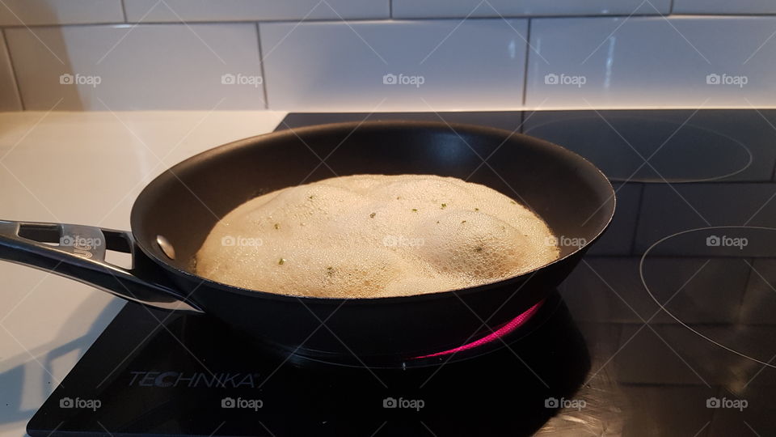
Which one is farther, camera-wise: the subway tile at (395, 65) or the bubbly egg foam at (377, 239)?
My answer is the subway tile.
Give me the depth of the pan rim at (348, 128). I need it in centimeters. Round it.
Its depth is about 48cm.
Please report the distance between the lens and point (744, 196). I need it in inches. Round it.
The camera is 19in from point (744, 196).
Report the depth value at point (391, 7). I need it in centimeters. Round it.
57cm from the camera.
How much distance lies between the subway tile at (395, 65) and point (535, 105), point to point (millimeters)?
Roughly 115mm.
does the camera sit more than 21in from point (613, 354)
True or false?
False.
